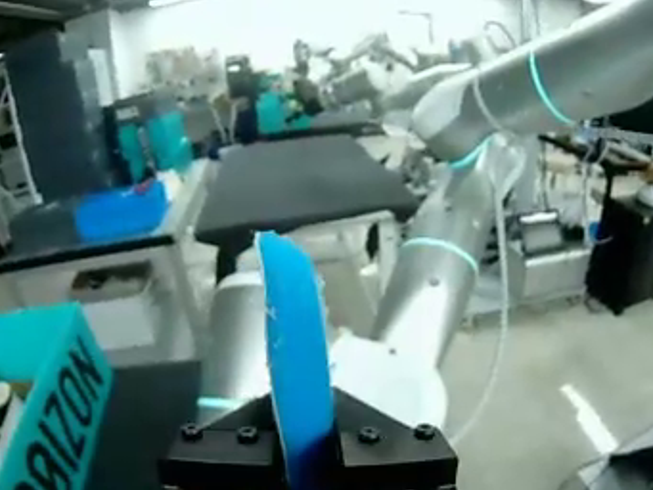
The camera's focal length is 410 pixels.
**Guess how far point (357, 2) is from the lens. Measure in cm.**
490.6 centimeters

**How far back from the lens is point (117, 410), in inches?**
20.9 inches

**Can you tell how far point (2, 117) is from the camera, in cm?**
280.4 centimeters

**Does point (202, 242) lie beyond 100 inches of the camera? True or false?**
false

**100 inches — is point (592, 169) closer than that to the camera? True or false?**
true

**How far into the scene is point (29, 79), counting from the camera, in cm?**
122.8 centimeters

